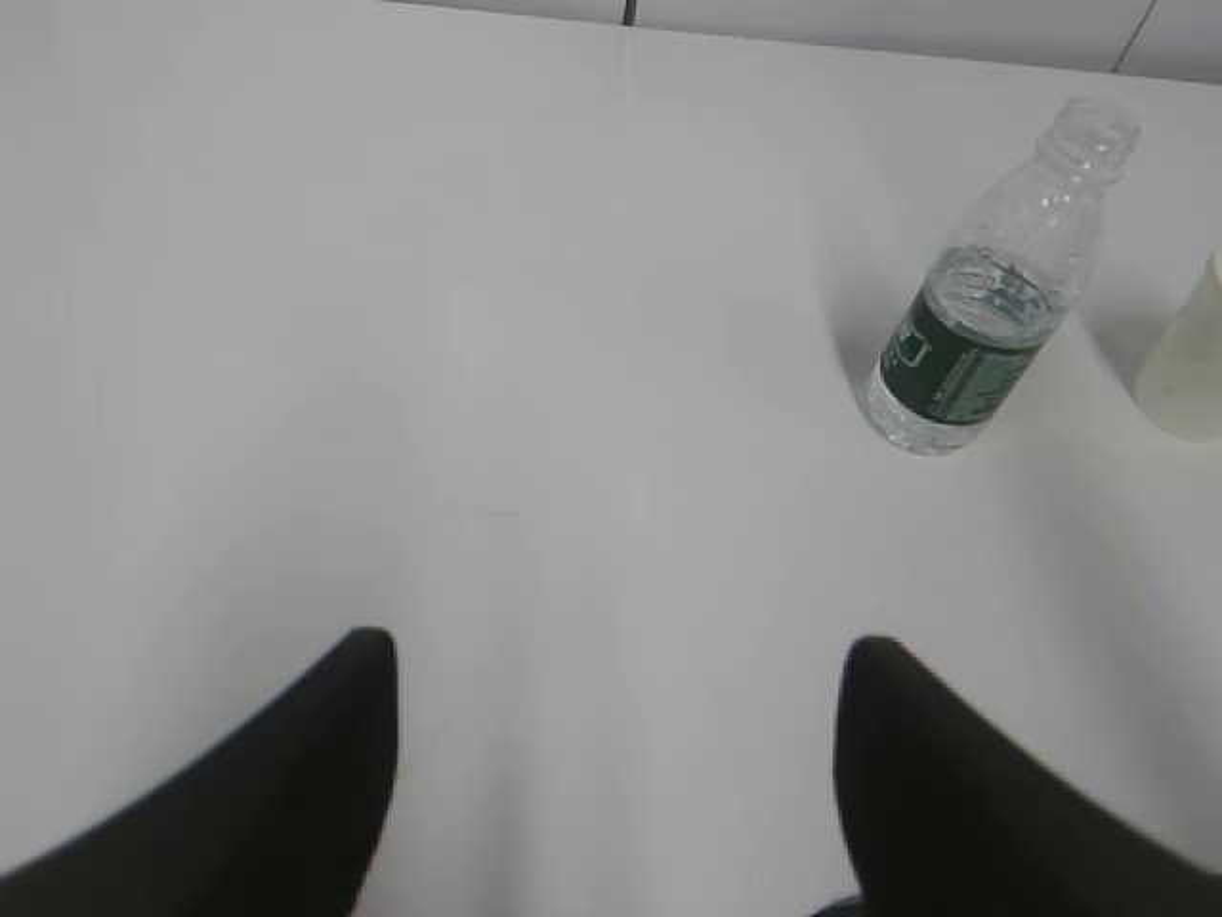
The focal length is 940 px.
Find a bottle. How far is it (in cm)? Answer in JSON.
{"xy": [974, 325], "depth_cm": 37.1}
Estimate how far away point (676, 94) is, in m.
0.606
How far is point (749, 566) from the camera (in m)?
0.387
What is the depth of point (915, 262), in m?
0.523
